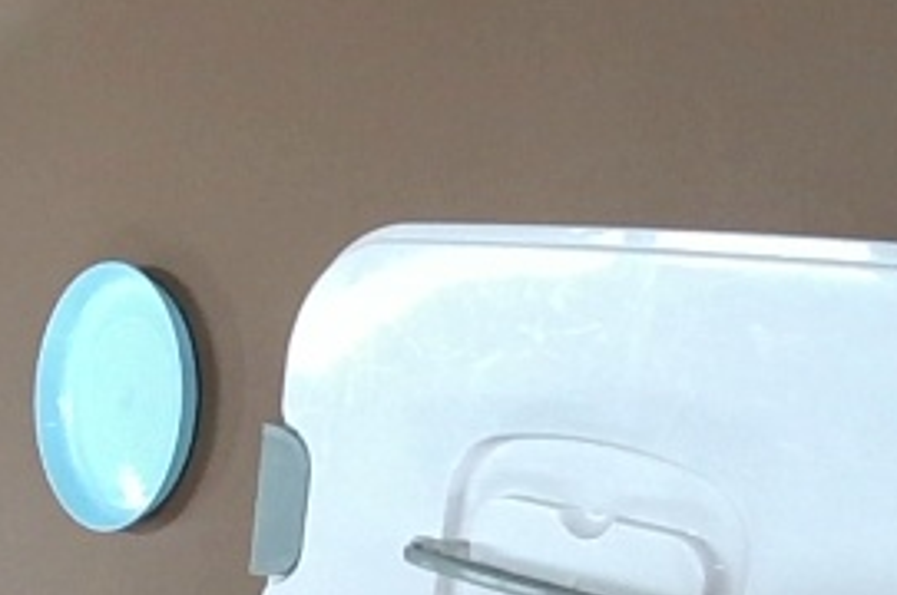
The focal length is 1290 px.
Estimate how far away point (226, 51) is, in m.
0.82
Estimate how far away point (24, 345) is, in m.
1.00
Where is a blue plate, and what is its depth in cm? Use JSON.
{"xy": [114, 408], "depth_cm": 88.8}
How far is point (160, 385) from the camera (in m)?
0.85
